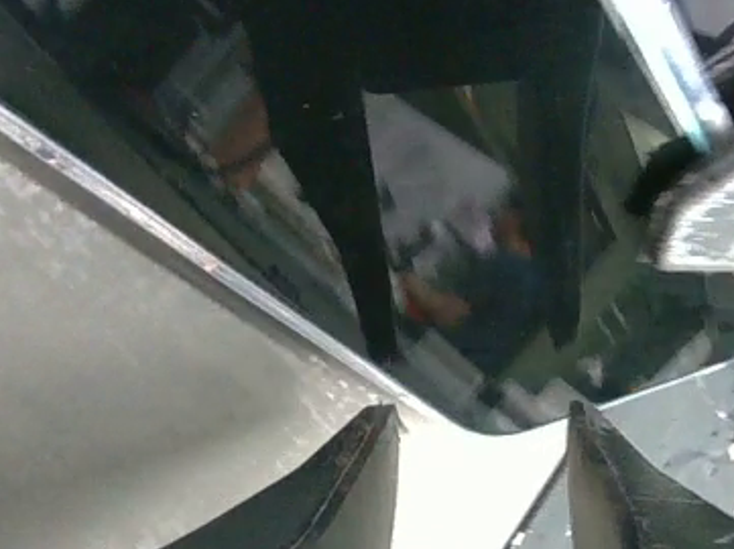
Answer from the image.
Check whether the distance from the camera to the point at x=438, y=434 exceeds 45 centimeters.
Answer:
nope
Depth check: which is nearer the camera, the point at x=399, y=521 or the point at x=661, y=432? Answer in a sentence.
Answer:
It looks like the point at x=399, y=521 is nearer.
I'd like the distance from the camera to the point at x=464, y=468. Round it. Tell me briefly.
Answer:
19 centimeters, roughly.
